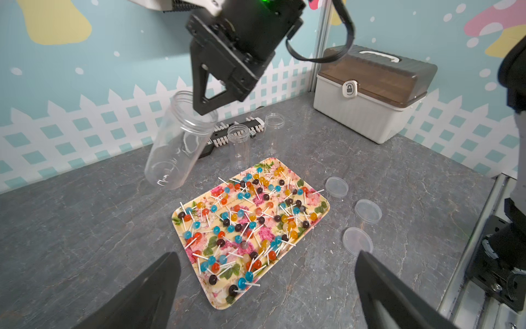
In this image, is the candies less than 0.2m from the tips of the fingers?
No.
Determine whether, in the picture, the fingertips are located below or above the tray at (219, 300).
In the picture, the fingertips are above the tray at (219, 300).
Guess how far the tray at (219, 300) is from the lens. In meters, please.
From where the picture was taken, the tray is about 0.289m away.
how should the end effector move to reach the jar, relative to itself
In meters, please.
Using the gripper's own axes, the move from the fingertips to the jar is 0.109m left, 0.004m up and 0.132m forward.
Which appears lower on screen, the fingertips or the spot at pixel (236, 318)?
The spot at pixel (236, 318) is lower in the shot.
